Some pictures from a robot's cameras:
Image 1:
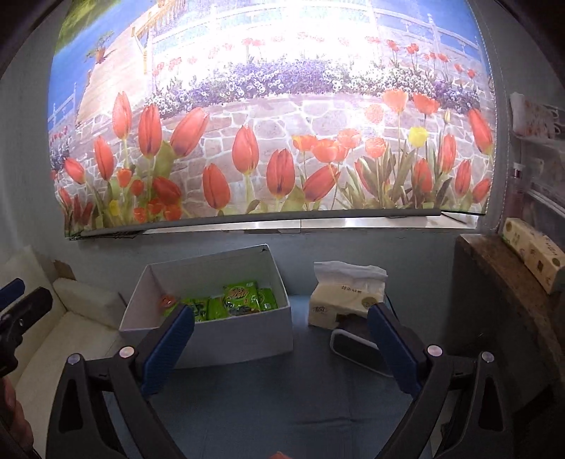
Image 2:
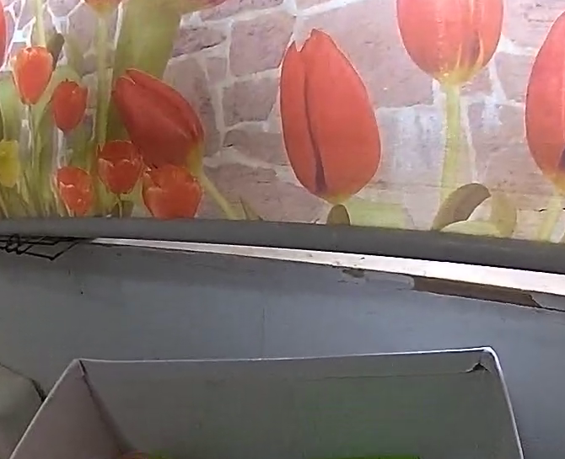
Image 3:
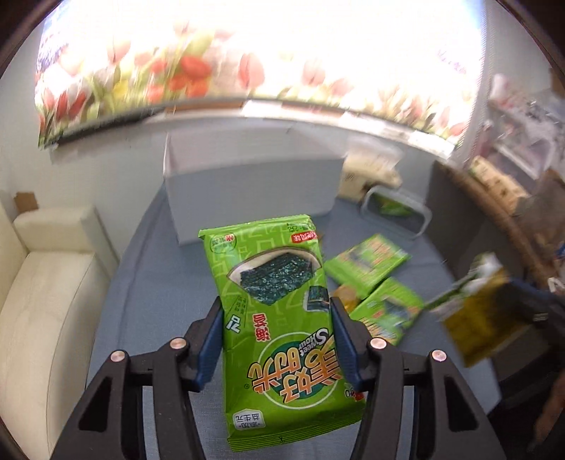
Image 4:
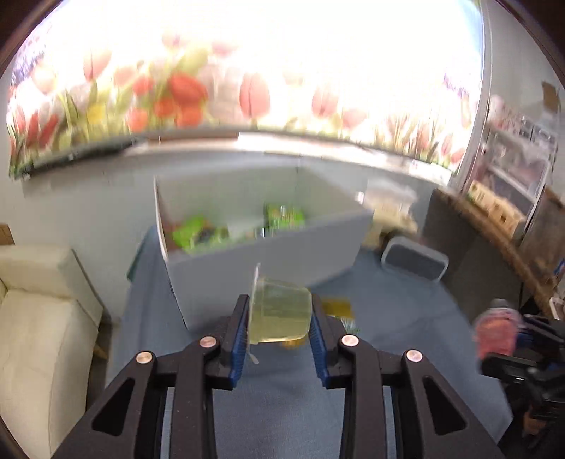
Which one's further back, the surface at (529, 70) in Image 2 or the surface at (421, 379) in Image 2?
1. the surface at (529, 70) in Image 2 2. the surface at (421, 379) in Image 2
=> 2
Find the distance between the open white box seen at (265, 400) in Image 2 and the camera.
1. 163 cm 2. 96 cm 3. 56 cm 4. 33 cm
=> 4
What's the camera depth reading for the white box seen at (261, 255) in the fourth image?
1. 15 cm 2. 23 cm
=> 2
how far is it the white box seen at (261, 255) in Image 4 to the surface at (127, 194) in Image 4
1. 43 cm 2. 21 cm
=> 1
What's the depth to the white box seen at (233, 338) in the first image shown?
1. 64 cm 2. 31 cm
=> 2
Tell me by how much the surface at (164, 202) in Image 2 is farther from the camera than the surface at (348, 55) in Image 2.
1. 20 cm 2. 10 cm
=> 2
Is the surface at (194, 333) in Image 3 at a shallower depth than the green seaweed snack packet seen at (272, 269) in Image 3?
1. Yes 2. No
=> 1
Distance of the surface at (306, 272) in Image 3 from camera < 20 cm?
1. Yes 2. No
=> 1
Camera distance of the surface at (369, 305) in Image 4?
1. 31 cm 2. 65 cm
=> 1
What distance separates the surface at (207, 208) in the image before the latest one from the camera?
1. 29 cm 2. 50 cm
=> 1
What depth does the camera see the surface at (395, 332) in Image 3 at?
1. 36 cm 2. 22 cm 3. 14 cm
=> 2
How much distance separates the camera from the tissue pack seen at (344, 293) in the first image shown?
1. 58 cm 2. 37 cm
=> 2
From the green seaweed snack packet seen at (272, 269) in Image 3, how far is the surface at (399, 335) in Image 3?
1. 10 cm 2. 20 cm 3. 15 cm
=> 2
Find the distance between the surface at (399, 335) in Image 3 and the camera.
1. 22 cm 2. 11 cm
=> 1
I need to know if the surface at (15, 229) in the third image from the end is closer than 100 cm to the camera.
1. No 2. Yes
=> 2
